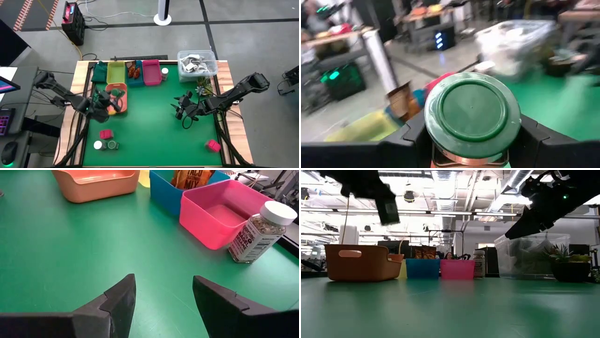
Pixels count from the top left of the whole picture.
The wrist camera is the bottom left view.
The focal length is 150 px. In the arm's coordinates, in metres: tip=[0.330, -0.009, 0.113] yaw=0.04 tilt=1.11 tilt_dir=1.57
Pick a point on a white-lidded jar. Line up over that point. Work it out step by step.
White-lidded jar: at (261, 230)
Going straight down, the gripper lands at: (152, 330)
Error right in the picture ≈ 0.161 m
Error up in the picture ≈ 0.124 m
Picture right, in the arm's axes = (cos(yaw), sin(yaw)) = (cos(0.04), sin(0.04)) = (0.999, 0.040)
Picture up, in the arm's axes = (-sin(yaw), cos(yaw)) = (-0.040, 0.999)
Move = error right × picture right + error up × picture up = 0.161 × (0.999, 0.040) + 0.124 × (-0.040, 0.999) = (0.156, 0.130) m
Target = tip + move = (0.330, -0.009) + (0.156, 0.130) = (0.486, 0.121) m
Distance to move = √(0.156² + 0.130²) = 0.203 m
Lined up already (within 0.02 m)? 0.203 ≥ 0.02, so no
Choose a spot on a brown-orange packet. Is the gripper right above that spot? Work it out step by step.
Brown-orange packet: at (191, 177)
Going straight down, the gripper lands at: (152, 330)
Error right in the picture ≈ 0.086 m
Error up in the picture ≈ 0.319 m
Picture right, in the arm's axes = (cos(yaw), sin(yaw)) = (cos(0.04), sin(0.04)) = (0.999, 0.040)
Picture up, in the arm's axes = (-sin(yaw), cos(yaw)) = (-0.040, 0.999)
Move = error right × picture right + error up × picture up = 0.086 × (0.999, 0.040) + 0.319 × (-0.040, 0.999) = (0.073, 0.322) m
Target = tip + move = (0.330, -0.009) + (0.073, 0.322) = (0.403, 0.313) m
Distance to move = √(0.073² + 0.322²) = 0.330 m
Lined up (within 0.02 m)? 0.330 ≥ 0.02, so no
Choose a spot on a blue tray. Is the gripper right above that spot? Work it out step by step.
Blue tray: at (164, 188)
Going straight down, the gripper lands at: (152, 330)
Error right in the picture ≈ 0.023 m
Error up in the picture ≈ 0.284 m
Picture right, in the arm's axes = (cos(yaw), sin(yaw)) = (cos(0.04), sin(0.04)) = (0.999, 0.040)
Picture up, in the arm's axes = (-sin(yaw), cos(yaw)) = (-0.040, 0.999)
Move = error right × picture right + error up × picture up = 0.023 × (0.999, 0.040) + 0.284 × (-0.040, 0.999) = (0.012, 0.285) m
Target = tip + move = (0.330, -0.009) + (0.012, 0.285) = (0.342, 0.276) m
Distance to move = √(0.012² + 0.285²) = 0.285 m
Lined up (within 0.02 m)? 0.285 ≥ 0.02, so no
